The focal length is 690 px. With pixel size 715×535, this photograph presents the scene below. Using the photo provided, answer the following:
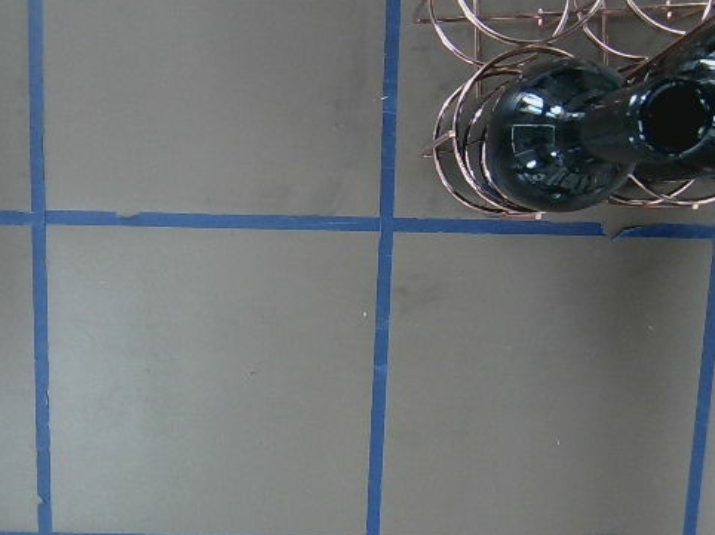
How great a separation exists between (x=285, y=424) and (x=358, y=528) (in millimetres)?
97

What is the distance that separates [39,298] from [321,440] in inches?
8.95

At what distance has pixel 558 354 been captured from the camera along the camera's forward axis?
0.501m

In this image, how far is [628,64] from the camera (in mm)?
483

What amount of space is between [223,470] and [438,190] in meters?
0.256

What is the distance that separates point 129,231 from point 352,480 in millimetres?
242

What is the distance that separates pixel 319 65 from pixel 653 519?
16.23 inches

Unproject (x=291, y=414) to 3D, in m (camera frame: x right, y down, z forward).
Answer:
(-0.048, 0.107, 0.495)

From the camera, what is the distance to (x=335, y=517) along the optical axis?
1.653 ft

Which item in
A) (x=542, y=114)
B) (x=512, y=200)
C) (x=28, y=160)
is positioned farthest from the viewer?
(x=28, y=160)

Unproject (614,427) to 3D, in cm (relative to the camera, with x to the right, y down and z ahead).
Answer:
(18.8, 11.8, 50.9)

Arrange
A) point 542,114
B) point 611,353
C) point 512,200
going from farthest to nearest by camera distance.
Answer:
point 611,353, point 512,200, point 542,114

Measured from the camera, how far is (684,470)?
0.515 m

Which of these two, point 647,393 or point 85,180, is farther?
point 647,393

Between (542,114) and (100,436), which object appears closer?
(542,114)

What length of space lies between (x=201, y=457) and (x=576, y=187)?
32.7 centimetres

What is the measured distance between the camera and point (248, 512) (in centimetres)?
50.0

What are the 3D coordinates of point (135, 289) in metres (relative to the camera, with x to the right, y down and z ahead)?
(-0.158, 0.016, 0.480)

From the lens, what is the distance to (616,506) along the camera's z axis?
0.515 metres

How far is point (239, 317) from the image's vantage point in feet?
1.596

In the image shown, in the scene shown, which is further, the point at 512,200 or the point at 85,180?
the point at 85,180

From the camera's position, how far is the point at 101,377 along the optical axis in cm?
48.4

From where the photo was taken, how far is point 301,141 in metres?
0.478
